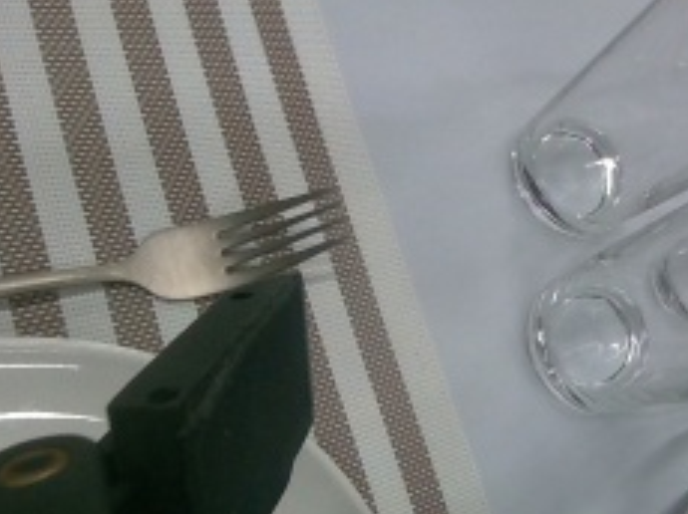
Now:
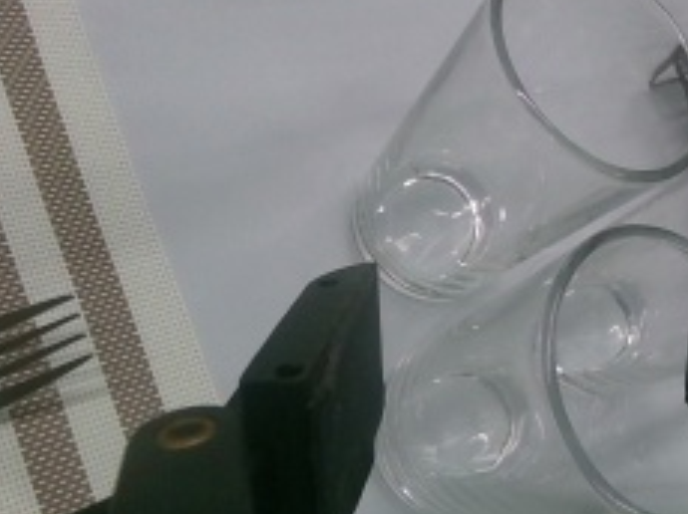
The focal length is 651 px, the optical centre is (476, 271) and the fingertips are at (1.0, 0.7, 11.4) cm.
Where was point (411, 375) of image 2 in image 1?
[555, 291]
